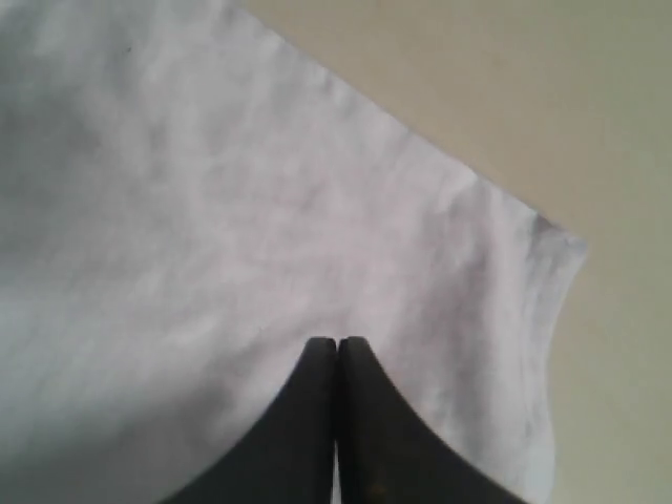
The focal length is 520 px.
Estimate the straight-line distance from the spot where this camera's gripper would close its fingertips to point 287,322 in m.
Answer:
0.061

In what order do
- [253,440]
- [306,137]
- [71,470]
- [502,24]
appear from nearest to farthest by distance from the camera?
[253,440], [71,470], [306,137], [502,24]

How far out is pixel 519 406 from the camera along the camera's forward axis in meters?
0.219

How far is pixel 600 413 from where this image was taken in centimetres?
24.2

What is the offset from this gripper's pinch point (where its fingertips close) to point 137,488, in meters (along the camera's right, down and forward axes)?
(-0.059, 0.042, 0.033)

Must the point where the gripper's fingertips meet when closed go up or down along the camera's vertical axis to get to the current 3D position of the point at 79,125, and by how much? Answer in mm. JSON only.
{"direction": "up", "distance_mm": 64}

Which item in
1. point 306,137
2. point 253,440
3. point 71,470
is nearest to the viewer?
point 253,440

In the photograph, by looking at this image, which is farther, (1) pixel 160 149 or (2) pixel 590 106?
(2) pixel 590 106

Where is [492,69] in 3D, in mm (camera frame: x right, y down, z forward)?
(70, -71, 232)

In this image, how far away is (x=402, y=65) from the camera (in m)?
0.208

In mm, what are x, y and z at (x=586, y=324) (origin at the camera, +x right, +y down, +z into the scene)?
(117, 44, 243)

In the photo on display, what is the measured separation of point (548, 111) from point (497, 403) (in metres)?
0.135

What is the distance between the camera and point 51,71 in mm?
150

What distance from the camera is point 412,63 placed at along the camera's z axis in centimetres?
21.1

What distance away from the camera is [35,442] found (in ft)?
0.468

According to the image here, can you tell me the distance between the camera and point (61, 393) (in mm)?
146

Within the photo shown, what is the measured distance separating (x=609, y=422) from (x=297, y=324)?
0.543 feet

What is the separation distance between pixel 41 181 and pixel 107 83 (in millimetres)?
35

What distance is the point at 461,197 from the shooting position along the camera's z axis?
21.7 cm

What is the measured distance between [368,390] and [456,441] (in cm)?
13.2

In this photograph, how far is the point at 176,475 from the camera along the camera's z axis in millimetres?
158

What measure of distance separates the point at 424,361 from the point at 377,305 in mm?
29

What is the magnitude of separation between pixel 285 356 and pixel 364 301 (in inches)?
1.44

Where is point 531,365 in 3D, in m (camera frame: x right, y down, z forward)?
(0.085, 0.059, 0.225)

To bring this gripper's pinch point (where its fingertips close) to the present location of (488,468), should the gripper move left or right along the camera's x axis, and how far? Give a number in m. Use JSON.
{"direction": "right", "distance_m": 0.060}

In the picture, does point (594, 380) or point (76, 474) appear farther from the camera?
point (594, 380)

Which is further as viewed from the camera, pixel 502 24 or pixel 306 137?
pixel 502 24
